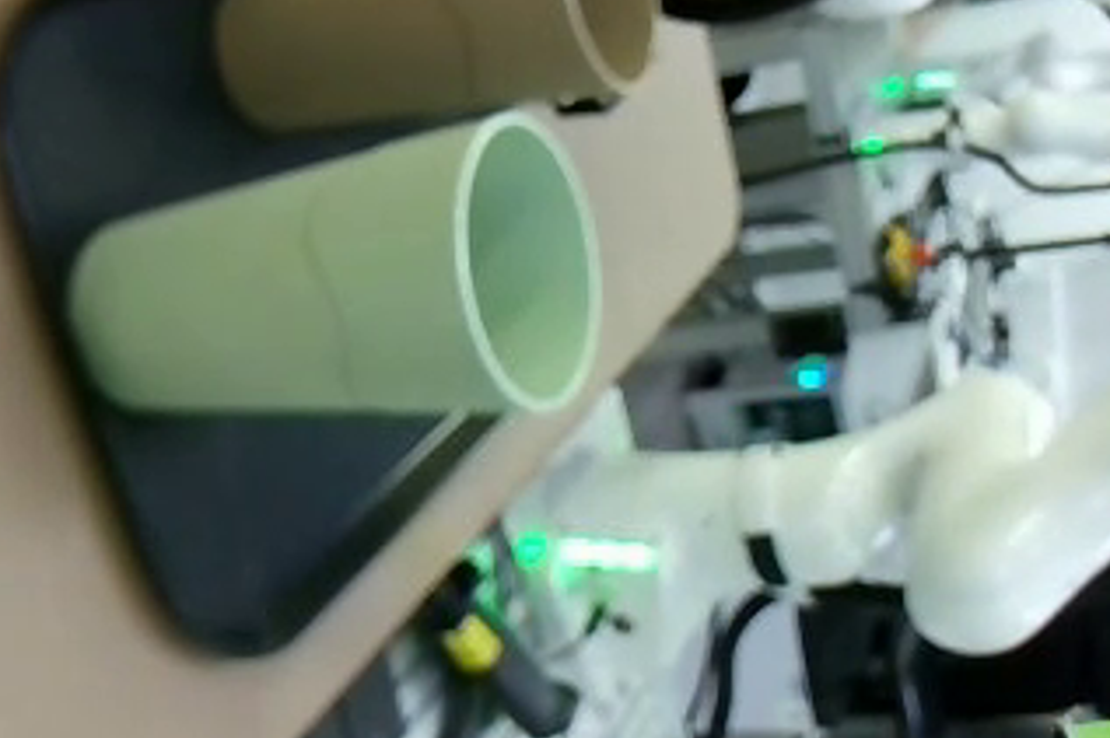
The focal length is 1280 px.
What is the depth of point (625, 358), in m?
0.823
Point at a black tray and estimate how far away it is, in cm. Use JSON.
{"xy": [257, 512], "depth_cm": 48.2}
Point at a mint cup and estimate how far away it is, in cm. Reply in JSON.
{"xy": [404, 278], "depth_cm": 33.2}
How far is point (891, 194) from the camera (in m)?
2.293
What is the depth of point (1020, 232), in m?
3.016
